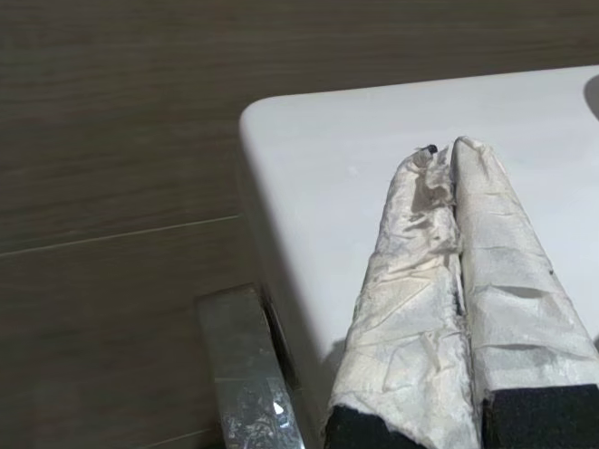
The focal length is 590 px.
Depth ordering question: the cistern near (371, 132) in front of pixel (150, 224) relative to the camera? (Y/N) Y.
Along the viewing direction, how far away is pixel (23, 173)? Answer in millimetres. Its depth is about 408 millimetres.
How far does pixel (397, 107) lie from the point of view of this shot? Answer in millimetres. Roughly 303 millimetres from the viewpoint.
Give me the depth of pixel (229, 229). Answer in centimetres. 48.7 centimetres.
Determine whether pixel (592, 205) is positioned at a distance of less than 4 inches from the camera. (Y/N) N.
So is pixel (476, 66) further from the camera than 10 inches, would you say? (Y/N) Y.
